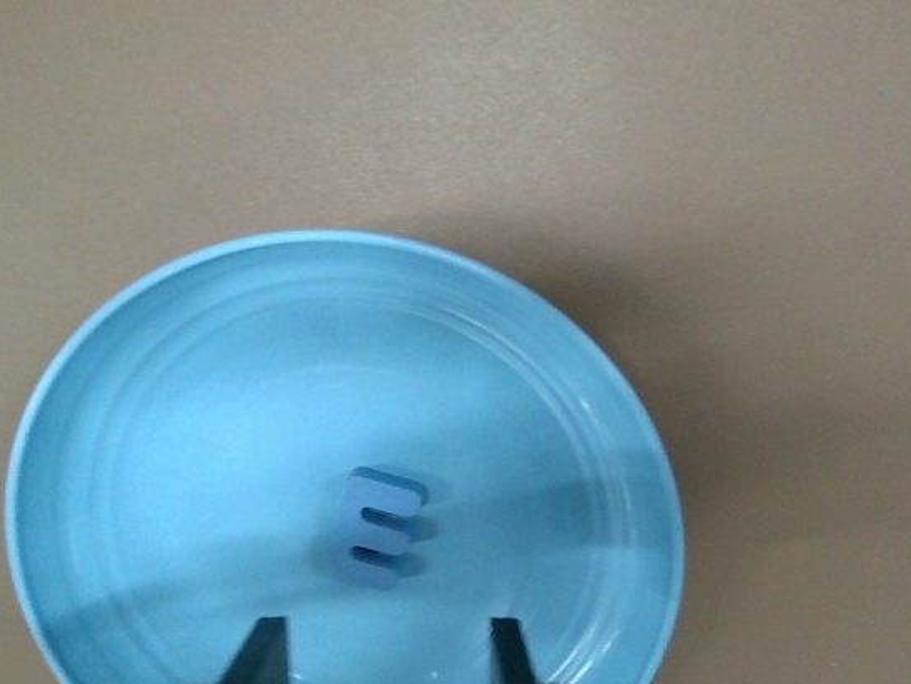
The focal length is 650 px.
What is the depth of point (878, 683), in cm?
21.8
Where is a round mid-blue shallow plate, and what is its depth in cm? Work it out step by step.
Location: (142, 418)
Edges: (5, 515), (680, 515)
Apparent span = 680 − 5 = 675 px
Physical span ≈ 19.1 cm
Depth = focal length × physical span / apparent span = 650 × 19.1 / 675 = 18.4 cm
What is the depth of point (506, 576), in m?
0.204
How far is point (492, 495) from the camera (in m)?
0.197
